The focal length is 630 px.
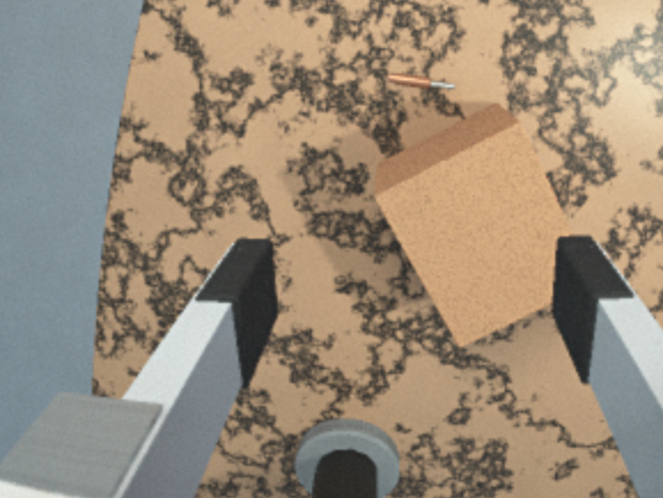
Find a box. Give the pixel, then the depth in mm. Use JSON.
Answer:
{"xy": [476, 221], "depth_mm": 369}

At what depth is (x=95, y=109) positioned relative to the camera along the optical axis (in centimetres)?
130.3

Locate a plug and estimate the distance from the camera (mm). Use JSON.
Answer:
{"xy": [418, 81], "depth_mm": 420}

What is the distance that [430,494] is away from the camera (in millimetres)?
555

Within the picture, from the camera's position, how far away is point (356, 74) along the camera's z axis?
1.410 ft

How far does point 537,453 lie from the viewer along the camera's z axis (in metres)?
0.530

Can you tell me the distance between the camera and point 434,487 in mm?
552
